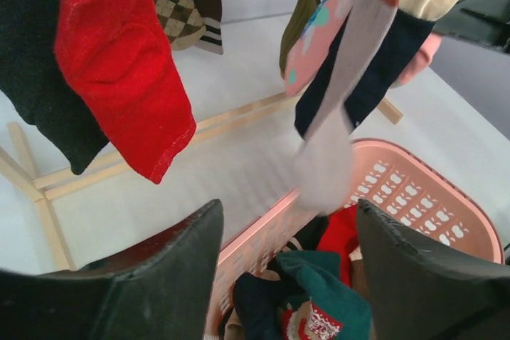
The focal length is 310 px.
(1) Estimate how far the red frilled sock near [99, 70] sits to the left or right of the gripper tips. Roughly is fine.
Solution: My estimate is 11 centimeters left.
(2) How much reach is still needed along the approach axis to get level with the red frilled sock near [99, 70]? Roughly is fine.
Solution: About 8 centimeters, forward only.
